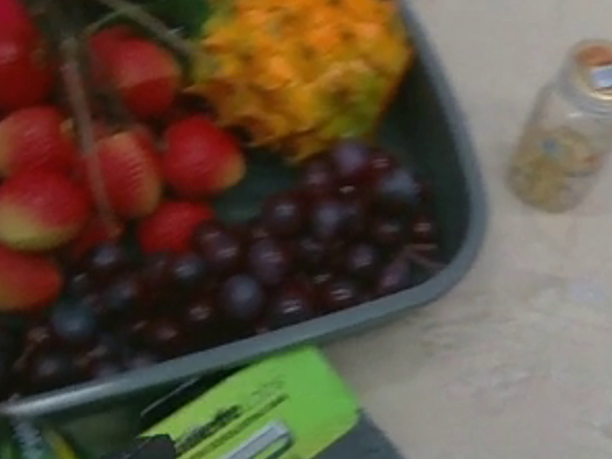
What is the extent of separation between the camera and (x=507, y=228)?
455mm

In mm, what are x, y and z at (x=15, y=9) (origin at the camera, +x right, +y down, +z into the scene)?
(-138, -105, 435)

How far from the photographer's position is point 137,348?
381 millimetres

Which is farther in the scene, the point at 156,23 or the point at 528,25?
the point at 528,25

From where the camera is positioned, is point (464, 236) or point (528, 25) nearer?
point (464, 236)

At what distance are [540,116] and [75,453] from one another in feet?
0.911

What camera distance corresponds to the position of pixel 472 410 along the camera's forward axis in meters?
0.397

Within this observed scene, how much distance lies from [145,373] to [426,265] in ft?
0.479

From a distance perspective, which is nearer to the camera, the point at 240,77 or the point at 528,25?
the point at 240,77

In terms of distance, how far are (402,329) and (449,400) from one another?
0.148 ft

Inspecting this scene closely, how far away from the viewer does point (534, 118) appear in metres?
0.426

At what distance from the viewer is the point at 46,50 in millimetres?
405

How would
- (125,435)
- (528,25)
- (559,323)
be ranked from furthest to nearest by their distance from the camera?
(528,25) > (559,323) > (125,435)

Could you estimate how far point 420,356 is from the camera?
1.352 ft

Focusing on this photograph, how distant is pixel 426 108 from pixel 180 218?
0.461 feet

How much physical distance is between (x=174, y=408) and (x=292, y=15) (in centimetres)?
18.6

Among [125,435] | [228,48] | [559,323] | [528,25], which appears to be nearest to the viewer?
[125,435]

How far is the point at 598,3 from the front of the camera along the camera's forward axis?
553 millimetres

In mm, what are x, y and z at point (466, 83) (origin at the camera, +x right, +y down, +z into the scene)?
(101, -91, 509)

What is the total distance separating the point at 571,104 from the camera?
397mm

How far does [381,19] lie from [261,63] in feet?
0.204

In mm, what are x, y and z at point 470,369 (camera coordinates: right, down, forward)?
(85, 72, 408)

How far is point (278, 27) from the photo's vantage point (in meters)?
0.393
